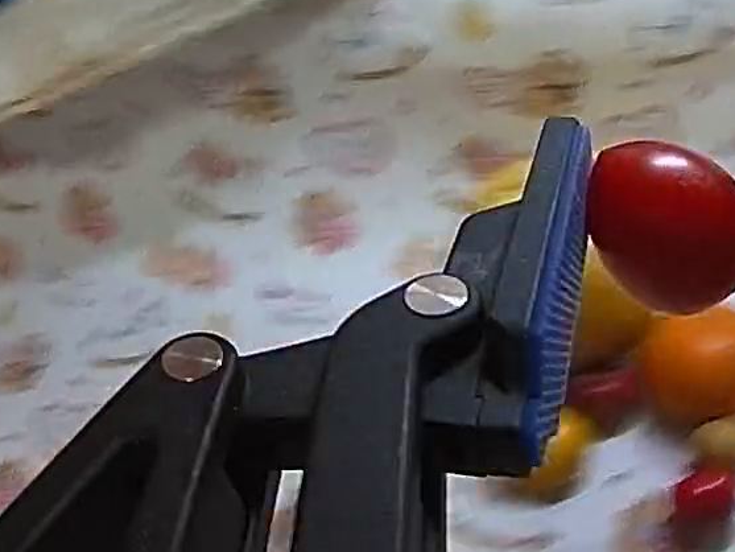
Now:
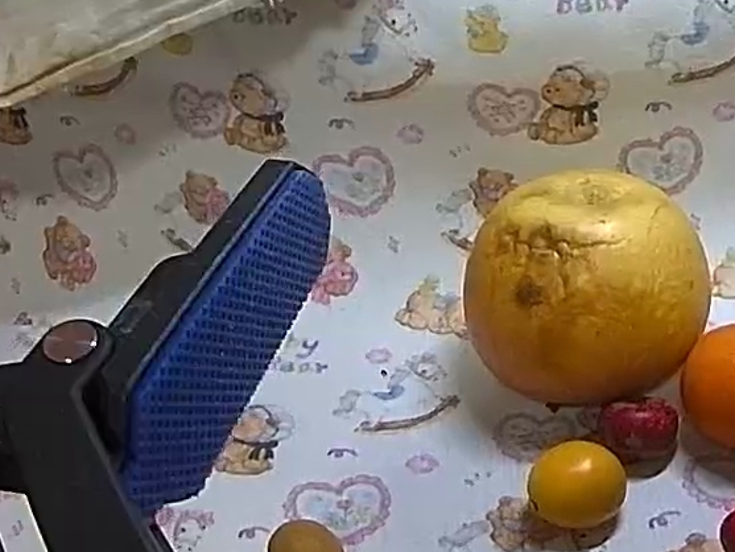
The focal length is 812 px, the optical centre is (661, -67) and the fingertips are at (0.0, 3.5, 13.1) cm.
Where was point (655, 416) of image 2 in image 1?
[615, 389]
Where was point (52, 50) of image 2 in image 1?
[62, 59]
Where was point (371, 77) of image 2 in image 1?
[366, 59]
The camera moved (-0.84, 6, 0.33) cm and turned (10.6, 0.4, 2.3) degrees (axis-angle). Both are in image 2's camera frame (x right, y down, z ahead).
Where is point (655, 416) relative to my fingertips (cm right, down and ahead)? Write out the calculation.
Match in image 1: (615, 389)
Lens distortion: significant, but it mostly cancels in the depth
With the camera's turn undone = (615, 389) rotated by (-10.6, -0.4, -2.3) degrees = (627, 614)
Disparity in y = 614 - 416 = 198 px
Pixels from centre = 614 - (-67) = 681 px
Depth = (focal length * move down - pixels from centre * move ahead) / disparity = (812 * 6 - 681 * 0.33) / 198 = (4872 - 224.73) / 198 = 4647.27 / 198 = 23.5 cm
Right of the camera ≈ -0.2 cm
Down from the camera ≈ 16.0 cm
From the fingertips = (right, down, depth) - fingertips = (-0.2, 16.0, 23.5) - (0.0, 3.5, 13.1) = (-0.2, 12.5, 10.4) cm
Between the fingers? no
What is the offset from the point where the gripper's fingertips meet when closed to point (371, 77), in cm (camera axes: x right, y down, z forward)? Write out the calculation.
Match in image 1: (366, 59)
Lens distortion: significant, but it mostly cancels in the depth
With the camera's turn undone = (366, 59) rotated by (-10.6, -0.4, -2.3) degrees = (354, 233)
Disparity in y = 233 - 77 = 156 px
Pixels from centre = 233 - (-67) = 300 px
Depth = (focal length * move down - pixels from centre * move ahead) / disparity = (812 * 6 - 300 * 0.33) / 156 = (4872 - 99) / 156 = 4773 / 156 = 30.6 cm
Right of the camera ≈ -11.6 cm
Down from the camera ≈ 5.7 cm
From the fingertips = (right, down, depth) - fingertips = (-11.6, 5.7, 30.6) - (0.0, 3.5, 13.1) = (-11.6, 2.2, 17.5) cm
Between the fingers? no
